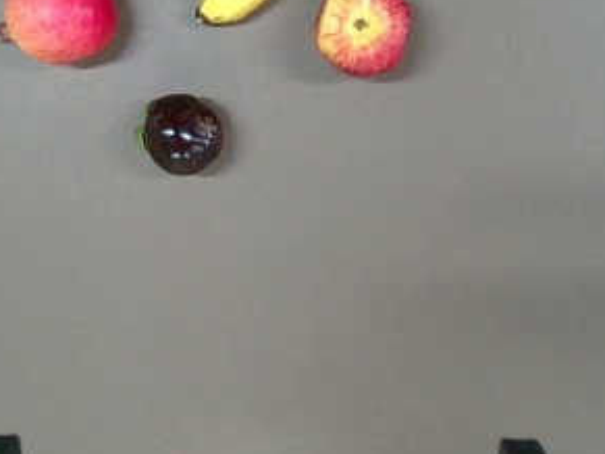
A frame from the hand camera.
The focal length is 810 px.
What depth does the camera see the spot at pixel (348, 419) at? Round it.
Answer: 67 centimetres
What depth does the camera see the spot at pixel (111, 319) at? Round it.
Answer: 66 centimetres
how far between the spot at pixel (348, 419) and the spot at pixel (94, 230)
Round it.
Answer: 26 centimetres
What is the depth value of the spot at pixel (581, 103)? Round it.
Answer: 62 centimetres
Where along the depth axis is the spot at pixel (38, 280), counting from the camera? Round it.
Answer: 66 centimetres
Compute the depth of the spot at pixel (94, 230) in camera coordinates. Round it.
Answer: 65 centimetres
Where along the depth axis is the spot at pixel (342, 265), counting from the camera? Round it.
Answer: 65 centimetres
